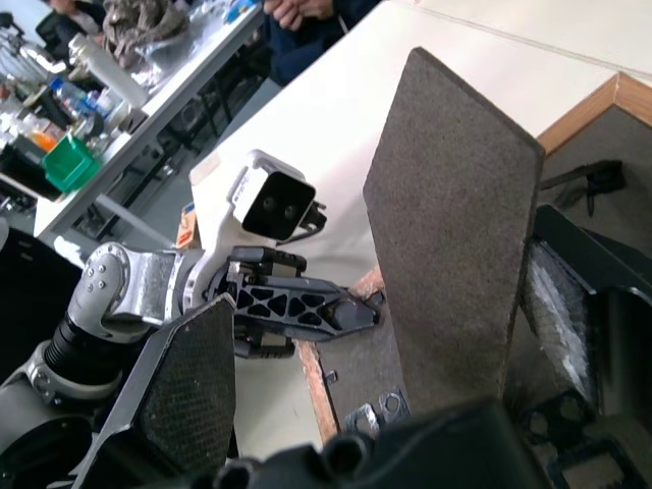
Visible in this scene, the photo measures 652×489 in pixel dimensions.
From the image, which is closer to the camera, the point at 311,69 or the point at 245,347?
the point at 245,347

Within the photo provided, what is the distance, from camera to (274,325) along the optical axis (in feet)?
0.670

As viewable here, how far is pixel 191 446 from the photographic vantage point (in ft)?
0.238

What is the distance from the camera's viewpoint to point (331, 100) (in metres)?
0.528

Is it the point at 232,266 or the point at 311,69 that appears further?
the point at 311,69

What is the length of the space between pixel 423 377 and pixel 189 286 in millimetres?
161

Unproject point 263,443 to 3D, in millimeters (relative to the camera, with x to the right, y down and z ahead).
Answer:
(-40, 138, 275)

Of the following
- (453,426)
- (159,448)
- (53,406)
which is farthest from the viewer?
(53,406)

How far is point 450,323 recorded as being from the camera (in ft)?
0.301

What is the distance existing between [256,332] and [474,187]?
17.0 cm

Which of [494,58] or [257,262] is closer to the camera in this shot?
[257,262]

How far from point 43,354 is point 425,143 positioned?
0.334 metres

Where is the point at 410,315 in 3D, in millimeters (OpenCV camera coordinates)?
(24, 20, 110)

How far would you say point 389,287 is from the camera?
0.118 metres

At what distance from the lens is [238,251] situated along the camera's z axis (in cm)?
23.1

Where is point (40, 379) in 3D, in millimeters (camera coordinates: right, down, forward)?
(-208, 100, 294)

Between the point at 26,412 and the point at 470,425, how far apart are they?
0.347 metres

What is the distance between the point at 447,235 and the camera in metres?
0.084

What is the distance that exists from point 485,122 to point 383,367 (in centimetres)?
14.0

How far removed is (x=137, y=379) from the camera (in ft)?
0.231

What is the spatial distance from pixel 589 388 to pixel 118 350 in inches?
12.31

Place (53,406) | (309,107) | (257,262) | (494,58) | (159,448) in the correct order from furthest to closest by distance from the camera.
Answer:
(309,107) → (494,58) → (53,406) → (257,262) → (159,448)

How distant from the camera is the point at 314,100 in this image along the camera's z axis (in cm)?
54.6
